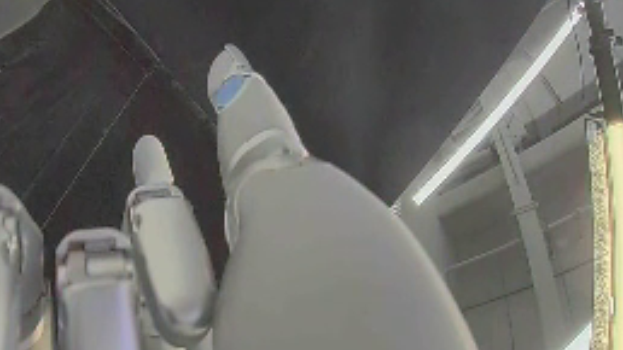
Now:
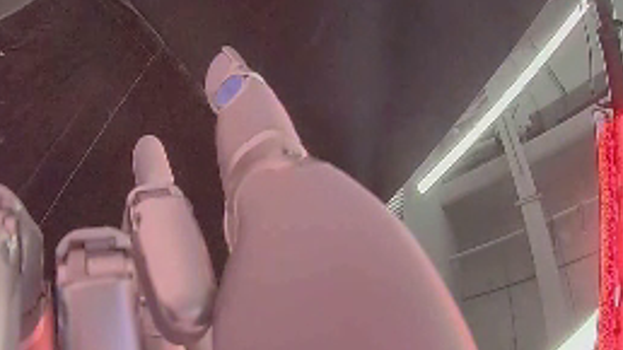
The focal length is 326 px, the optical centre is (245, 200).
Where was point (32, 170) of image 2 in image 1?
[29, 182]
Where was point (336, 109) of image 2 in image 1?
[330, 124]
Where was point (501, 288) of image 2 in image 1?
[498, 298]
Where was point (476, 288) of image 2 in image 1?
[474, 299]
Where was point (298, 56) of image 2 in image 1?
[291, 72]
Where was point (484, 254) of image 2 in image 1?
[481, 264]
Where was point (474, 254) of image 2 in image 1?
[471, 265]
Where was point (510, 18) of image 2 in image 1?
[503, 28]
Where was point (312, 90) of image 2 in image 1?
[306, 105]
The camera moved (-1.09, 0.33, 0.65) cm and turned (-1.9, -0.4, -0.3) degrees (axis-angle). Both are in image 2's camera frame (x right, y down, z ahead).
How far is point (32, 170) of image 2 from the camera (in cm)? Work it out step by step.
In image 1: (29, 182)
Lens distortion: too large to triangulate
Depth ~ 68.6 cm
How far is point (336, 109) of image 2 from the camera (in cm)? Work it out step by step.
In image 1: (330, 124)
Lens distortion: too large to triangulate
Depth ~ 114.0 cm
